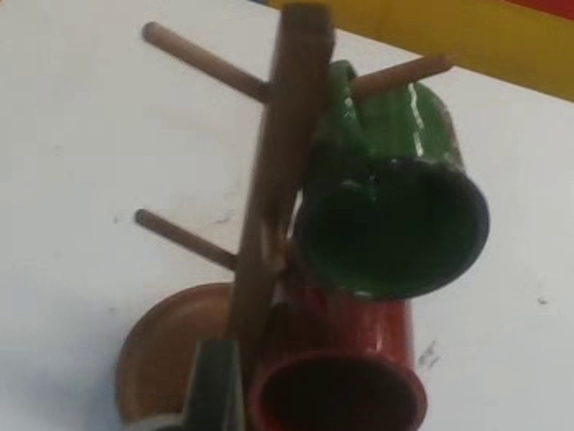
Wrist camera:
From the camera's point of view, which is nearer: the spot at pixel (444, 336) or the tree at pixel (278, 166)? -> The tree at pixel (278, 166)
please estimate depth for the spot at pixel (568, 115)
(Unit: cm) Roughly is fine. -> 87 cm
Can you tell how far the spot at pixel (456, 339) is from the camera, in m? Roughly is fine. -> 0.70 m
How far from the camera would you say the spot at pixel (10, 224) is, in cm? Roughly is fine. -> 70 cm
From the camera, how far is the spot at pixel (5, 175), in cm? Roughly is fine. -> 73 cm
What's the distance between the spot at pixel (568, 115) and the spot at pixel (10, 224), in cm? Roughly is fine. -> 48 cm
